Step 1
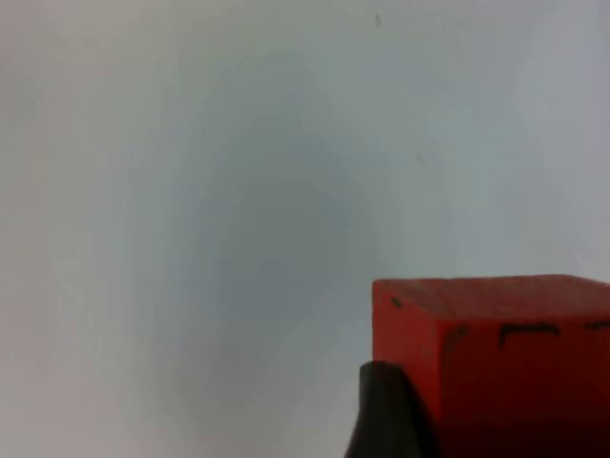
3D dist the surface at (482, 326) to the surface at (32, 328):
10 inches
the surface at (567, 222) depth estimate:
13 inches
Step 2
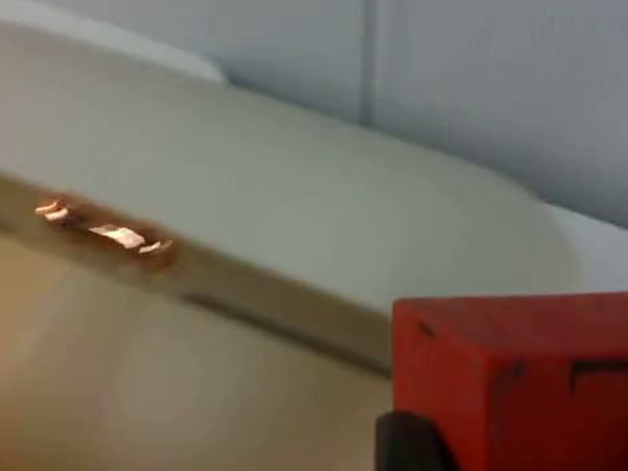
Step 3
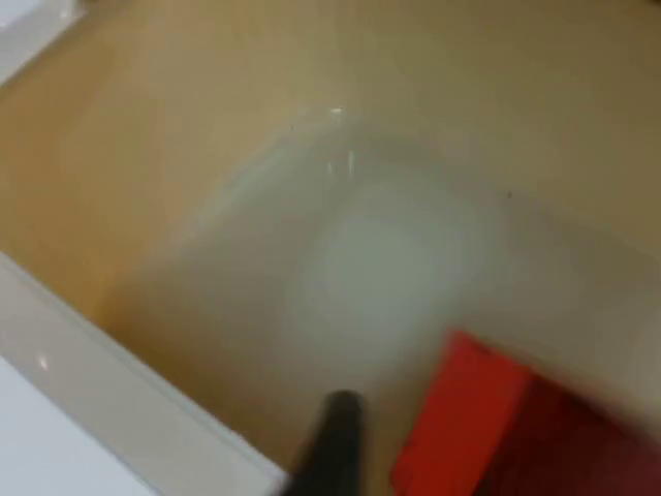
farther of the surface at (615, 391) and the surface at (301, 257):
the surface at (301, 257)
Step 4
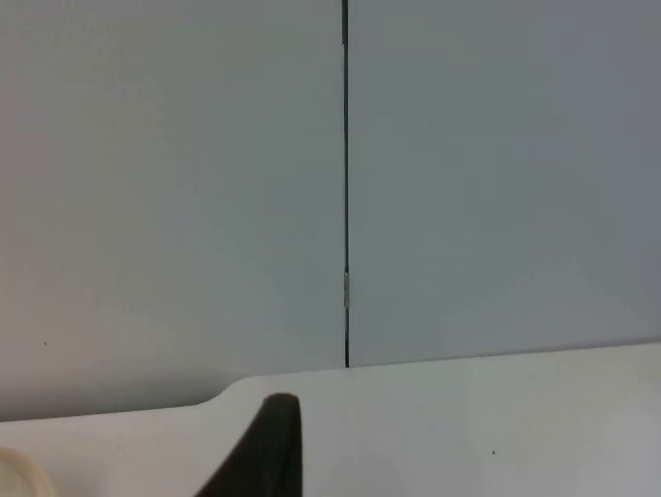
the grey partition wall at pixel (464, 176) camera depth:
20 inches
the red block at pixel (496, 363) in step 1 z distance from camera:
3 inches
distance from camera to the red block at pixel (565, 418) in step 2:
4 inches
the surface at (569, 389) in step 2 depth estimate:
4 inches
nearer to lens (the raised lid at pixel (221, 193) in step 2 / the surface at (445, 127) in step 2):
the raised lid at pixel (221, 193) in step 2
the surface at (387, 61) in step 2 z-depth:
23 inches
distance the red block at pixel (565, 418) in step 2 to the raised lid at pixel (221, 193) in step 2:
13 inches
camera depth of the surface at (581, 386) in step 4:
25 inches
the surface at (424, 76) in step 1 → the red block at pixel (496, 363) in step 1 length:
12 inches
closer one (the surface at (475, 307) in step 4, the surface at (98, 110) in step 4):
the surface at (98, 110) in step 4
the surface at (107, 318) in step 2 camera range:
20 inches
